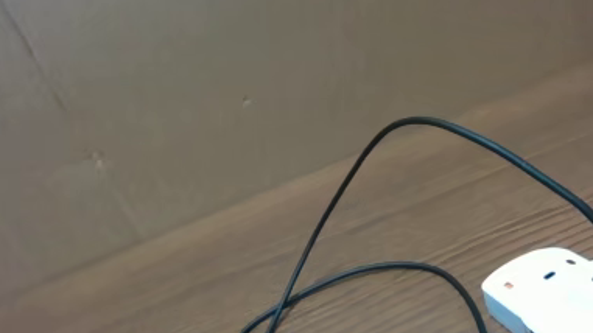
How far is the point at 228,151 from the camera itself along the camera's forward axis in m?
0.63

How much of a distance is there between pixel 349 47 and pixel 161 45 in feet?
0.71

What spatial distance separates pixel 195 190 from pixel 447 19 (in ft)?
1.21

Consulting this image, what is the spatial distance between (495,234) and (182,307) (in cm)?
29.1

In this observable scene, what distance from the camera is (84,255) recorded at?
64.9 cm

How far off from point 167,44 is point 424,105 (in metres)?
0.32

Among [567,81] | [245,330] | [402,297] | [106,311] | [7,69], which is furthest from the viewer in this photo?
[567,81]

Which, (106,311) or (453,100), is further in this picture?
(453,100)

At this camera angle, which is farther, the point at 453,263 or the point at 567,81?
the point at 567,81

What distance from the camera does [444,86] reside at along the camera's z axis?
62.6 centimetres

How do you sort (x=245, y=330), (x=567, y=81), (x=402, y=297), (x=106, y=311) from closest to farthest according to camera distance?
(x=402, y=297), (x=245, y=330), (x=106, y=311), (x=567, y=81)

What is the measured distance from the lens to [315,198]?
583mm

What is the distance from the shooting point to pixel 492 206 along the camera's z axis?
44.0cm

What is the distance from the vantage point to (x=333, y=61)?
0.60m

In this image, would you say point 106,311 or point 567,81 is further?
point 567,81

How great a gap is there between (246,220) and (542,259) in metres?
0.35

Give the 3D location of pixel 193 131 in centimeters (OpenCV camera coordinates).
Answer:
(-12.2, -4.1, 61.3)

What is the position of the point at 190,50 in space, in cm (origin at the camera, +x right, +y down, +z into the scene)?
(-11.9, -13.1, 58.4)

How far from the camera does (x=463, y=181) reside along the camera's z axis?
1.628ft

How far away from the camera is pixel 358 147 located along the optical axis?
641 mm

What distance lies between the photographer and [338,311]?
391mm

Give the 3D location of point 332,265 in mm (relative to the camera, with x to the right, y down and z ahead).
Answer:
(33, 89, 452)

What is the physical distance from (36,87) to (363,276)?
42.3cm
